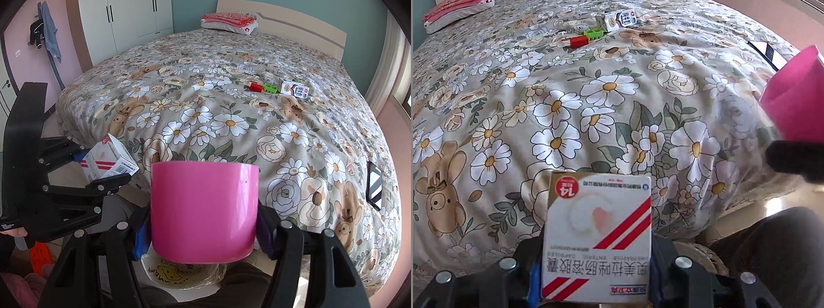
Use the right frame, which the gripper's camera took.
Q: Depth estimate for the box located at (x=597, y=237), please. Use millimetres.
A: 83 millimetres
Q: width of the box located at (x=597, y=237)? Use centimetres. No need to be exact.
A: 4 centimetres
